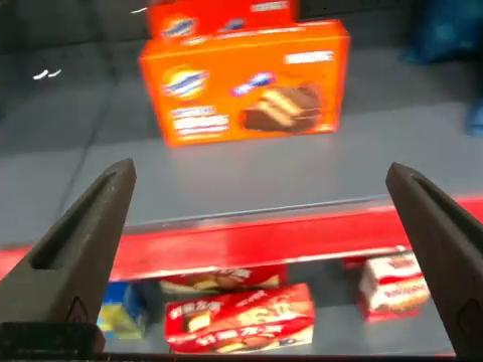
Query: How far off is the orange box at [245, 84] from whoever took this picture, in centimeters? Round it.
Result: About 31 cm
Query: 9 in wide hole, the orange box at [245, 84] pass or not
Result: Yes
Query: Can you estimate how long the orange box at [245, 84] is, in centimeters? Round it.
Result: About 18 cm
